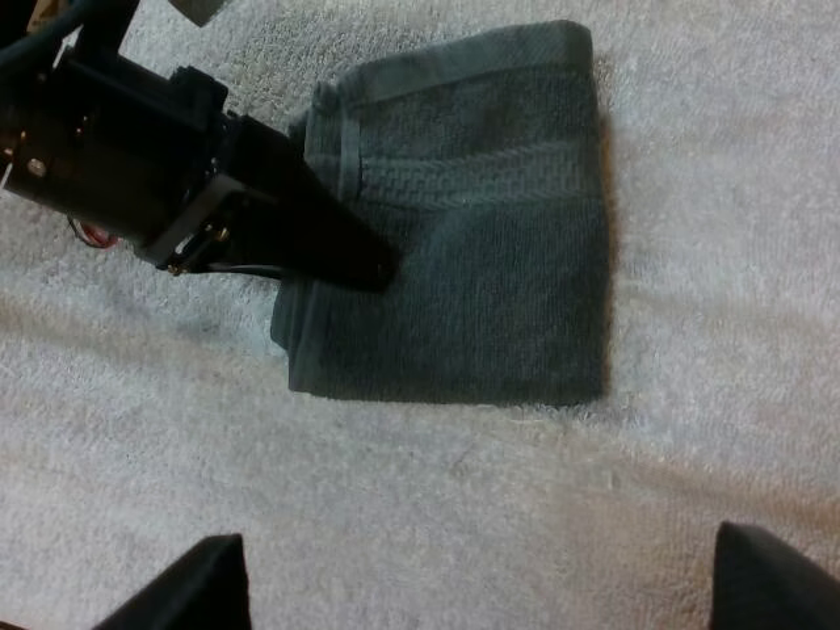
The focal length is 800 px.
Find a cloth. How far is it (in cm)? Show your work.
Position in the image: (460, 147)
Endpoints: (439, 400), (444, 44)
Span in pixels = √((444 - 439)² + (400 - 44)²) = 356 px
Actual span ≈ 17.6 cm
Distance from the camera = focal length · actual span / span in pixels = 800 · 17.6 / 356 = 39.6 cm
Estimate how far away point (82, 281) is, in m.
0.415
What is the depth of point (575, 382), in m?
0.349
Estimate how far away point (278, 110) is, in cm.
42.4
